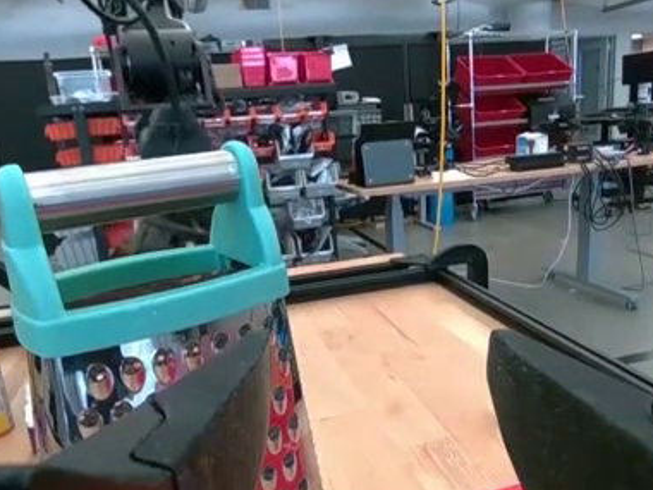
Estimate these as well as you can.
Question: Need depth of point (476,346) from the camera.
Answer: 59.1 cm

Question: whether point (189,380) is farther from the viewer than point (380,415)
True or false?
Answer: false

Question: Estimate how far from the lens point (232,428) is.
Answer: 7.6 cm

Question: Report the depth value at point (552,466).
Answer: 8.1 cm

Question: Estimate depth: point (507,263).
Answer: 373.9 cm

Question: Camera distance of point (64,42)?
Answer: 491.0 cm

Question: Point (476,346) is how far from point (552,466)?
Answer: 53.1 cm

